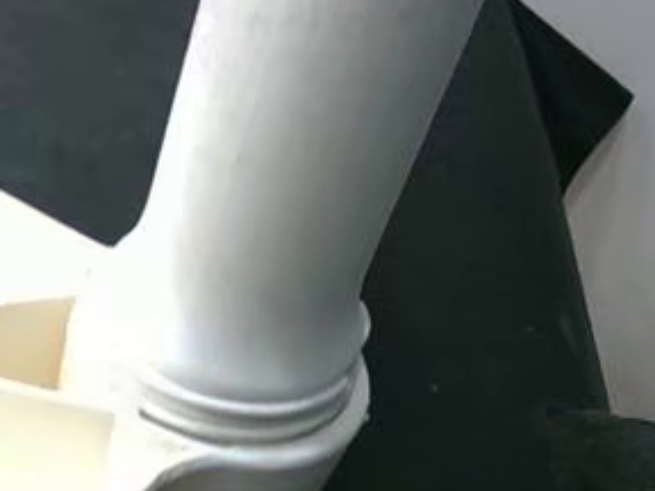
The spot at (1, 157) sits 287 millimeters from the camera.
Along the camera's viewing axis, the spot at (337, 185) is 148 millimeters out.
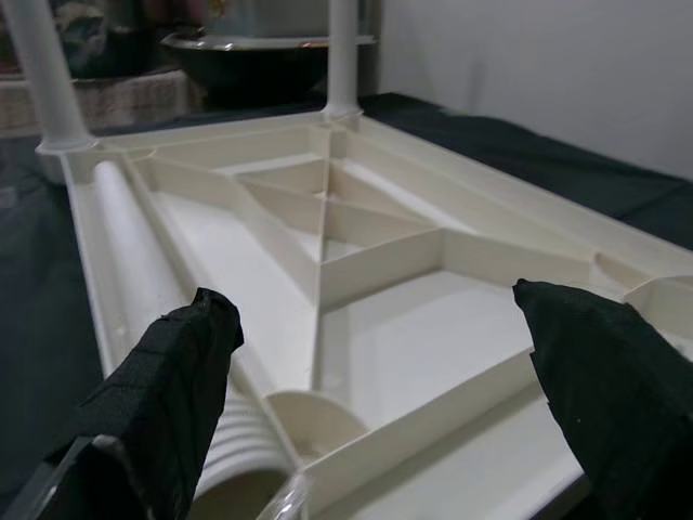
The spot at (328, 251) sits 324 millimeters from the camera.
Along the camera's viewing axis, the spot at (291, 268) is 292 millimeters out.
